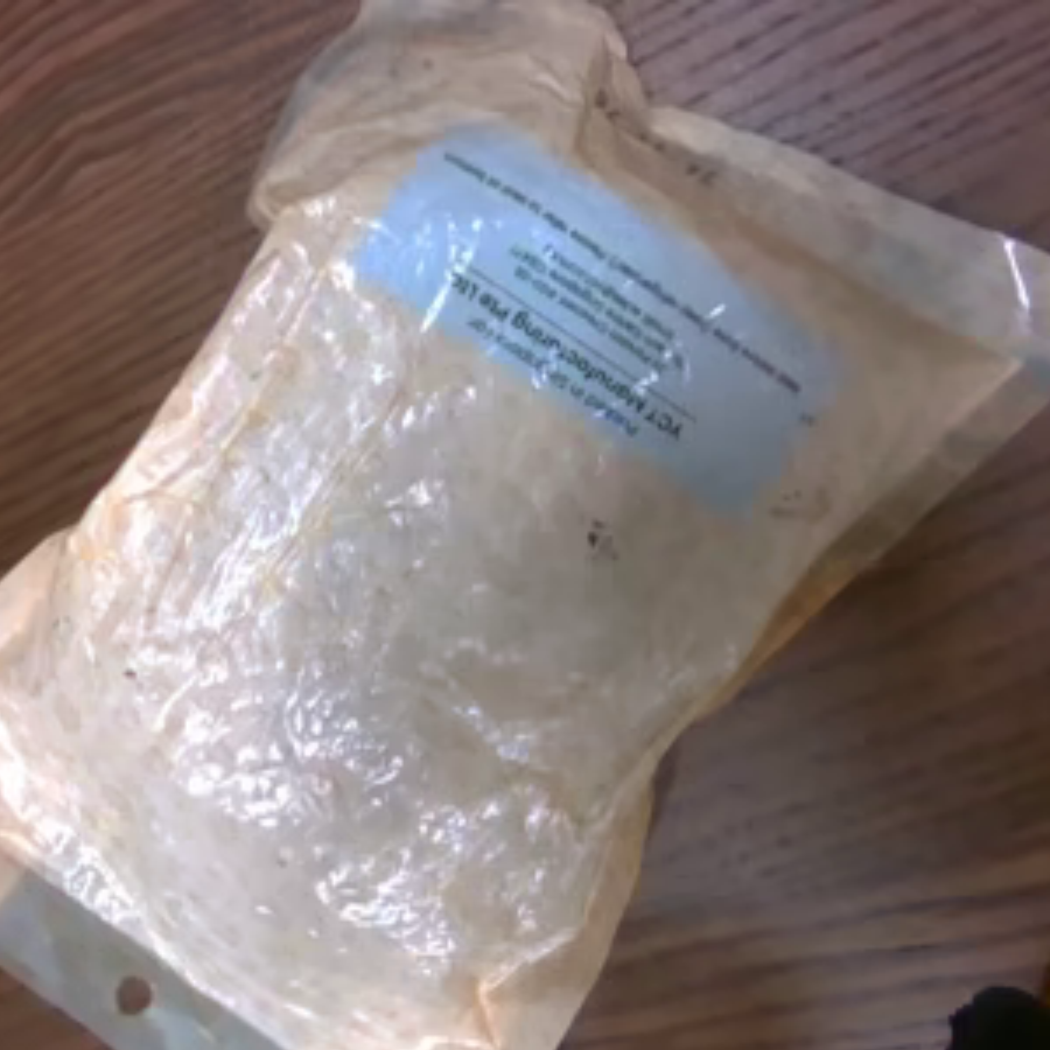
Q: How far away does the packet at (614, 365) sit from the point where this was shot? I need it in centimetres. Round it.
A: 19
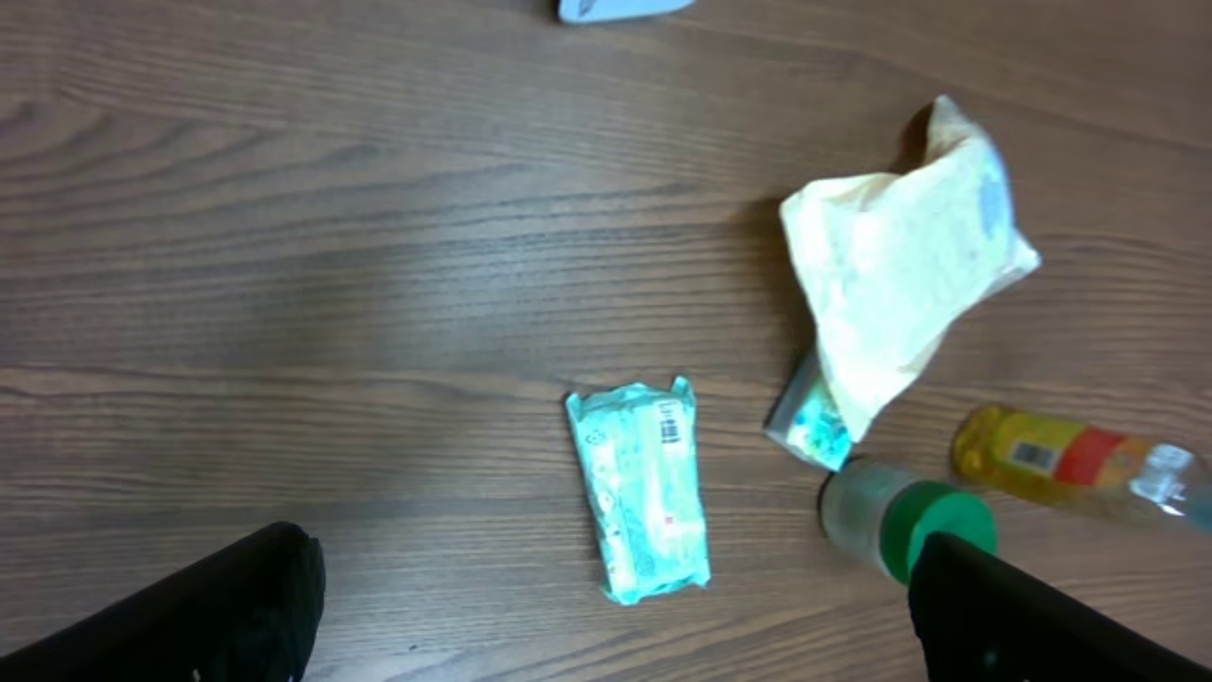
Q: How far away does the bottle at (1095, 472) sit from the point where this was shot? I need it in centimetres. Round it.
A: 37
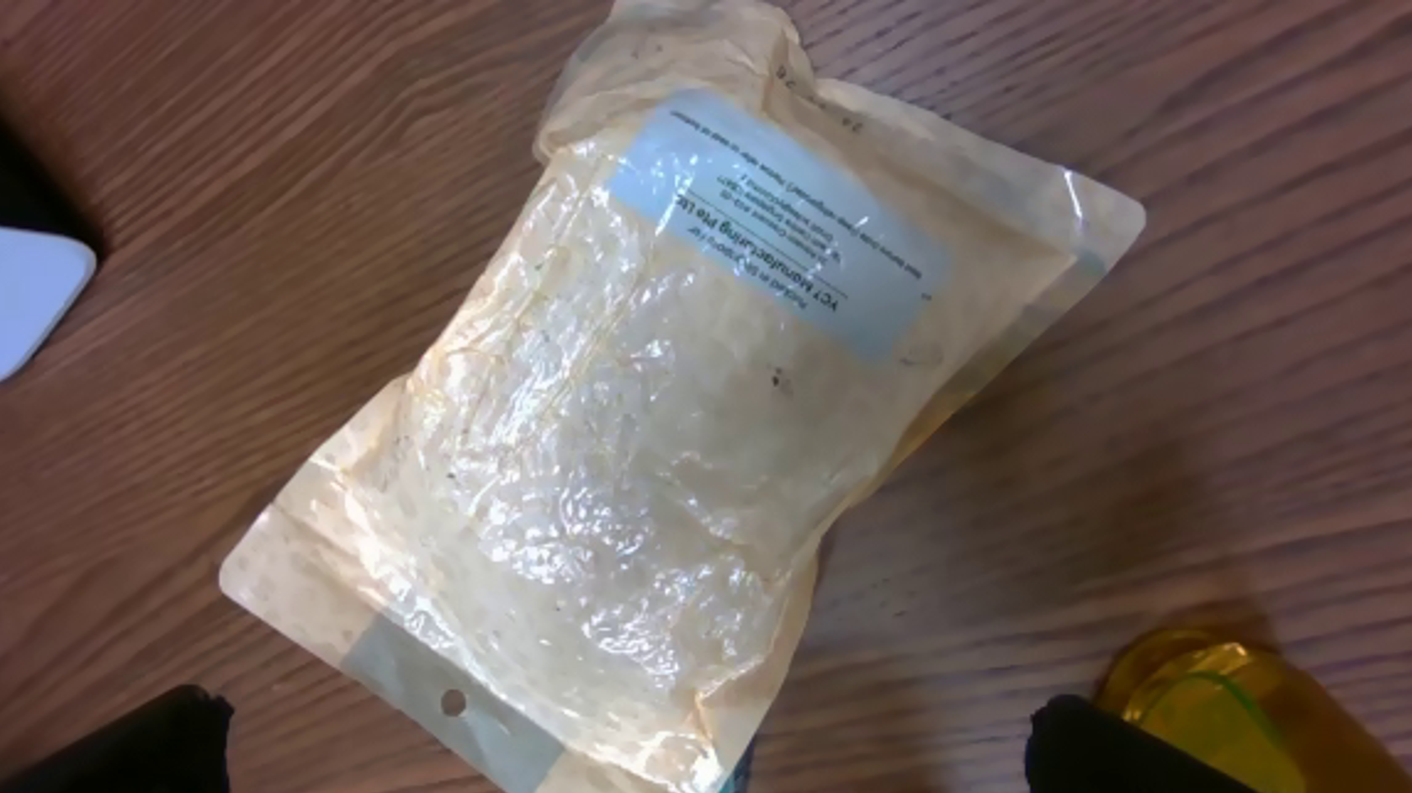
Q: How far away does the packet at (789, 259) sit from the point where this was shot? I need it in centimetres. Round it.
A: 19
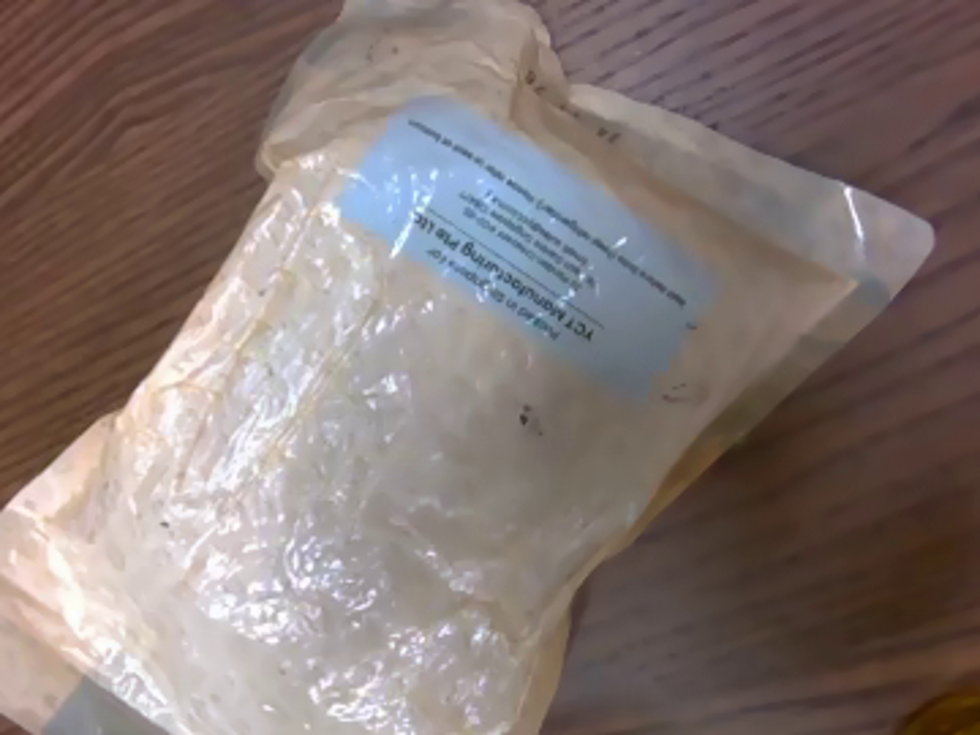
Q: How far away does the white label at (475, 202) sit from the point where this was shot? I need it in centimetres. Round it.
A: 18
